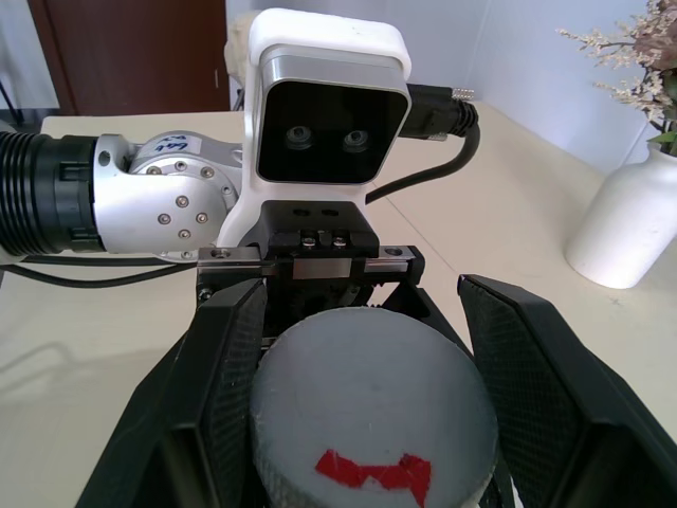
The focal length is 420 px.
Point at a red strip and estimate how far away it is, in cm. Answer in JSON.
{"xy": [413, 471], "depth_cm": 6.7}
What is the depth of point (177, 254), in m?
0.205
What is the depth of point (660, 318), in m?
0.411
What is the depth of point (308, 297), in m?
0.137
